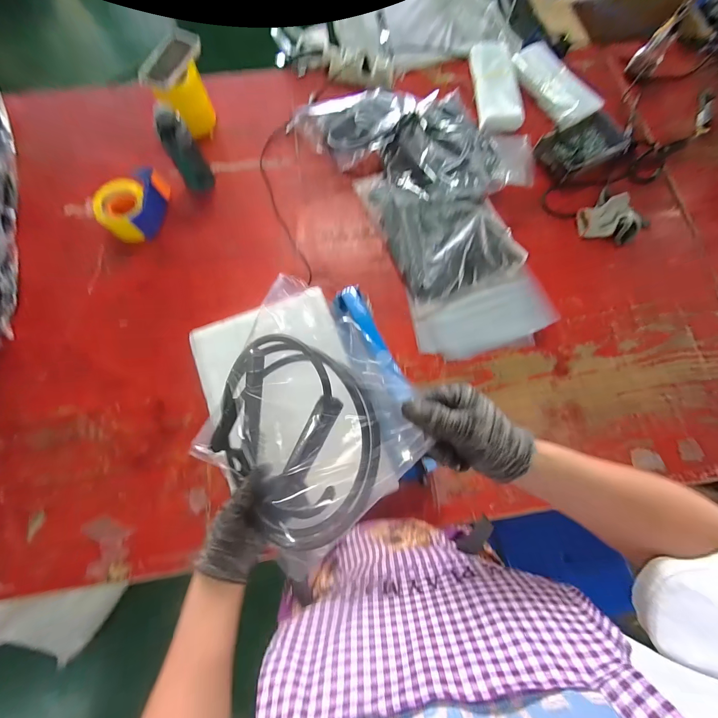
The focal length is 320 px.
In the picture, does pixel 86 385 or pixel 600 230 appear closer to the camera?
pixel 86 385

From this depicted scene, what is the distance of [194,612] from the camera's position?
34.4 centimetres

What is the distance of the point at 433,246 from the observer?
28.17 inches

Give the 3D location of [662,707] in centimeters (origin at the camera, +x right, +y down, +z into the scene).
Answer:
(16.3, 18.8, 17.0)

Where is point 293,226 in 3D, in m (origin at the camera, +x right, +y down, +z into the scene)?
(-0.161, -0.326, 0.777)

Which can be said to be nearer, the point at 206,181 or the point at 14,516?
the point at 14,516

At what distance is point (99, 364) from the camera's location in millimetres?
681

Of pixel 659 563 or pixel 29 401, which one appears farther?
pixel 29 401

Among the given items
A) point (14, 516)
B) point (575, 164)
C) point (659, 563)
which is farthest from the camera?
point (575, 164)

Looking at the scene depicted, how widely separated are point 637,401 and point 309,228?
2.738ft

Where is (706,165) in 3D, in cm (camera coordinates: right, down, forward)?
(90.3, -50.3, 82.2)

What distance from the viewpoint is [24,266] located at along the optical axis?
2.457ft

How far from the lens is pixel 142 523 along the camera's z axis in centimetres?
60.0

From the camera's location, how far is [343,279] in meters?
0.735

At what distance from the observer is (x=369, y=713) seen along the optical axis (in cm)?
19.9

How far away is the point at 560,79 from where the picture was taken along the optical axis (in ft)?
2.795

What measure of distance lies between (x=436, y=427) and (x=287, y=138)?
917 millimetres

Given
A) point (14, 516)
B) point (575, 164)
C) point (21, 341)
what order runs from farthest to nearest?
point (575, 164) > point (21, 341) > point (14, 516)

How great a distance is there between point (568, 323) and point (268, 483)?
2.325 ft

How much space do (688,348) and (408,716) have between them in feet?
2.903

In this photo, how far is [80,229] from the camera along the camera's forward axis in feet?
2.543

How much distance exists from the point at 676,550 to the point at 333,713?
304 millimetres

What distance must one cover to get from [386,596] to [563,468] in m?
0.202
